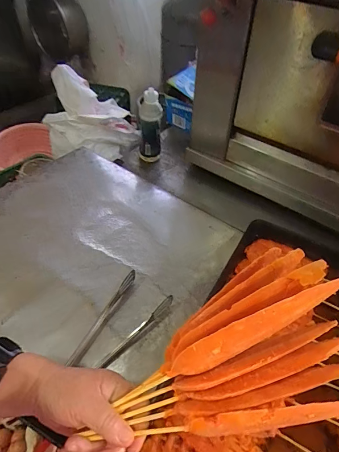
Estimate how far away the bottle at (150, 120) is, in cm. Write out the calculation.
Edge pixels: (150, 87), (150, 162)
Actual size ≈ 24.0 cm
Size in pixels = 162 − 87 = 75 px
Focal length ≈ 320 px
Distance = focal length × actual size ÷ size in pixels = 320 × 24.0 ÷ 75 = 102.4 cm
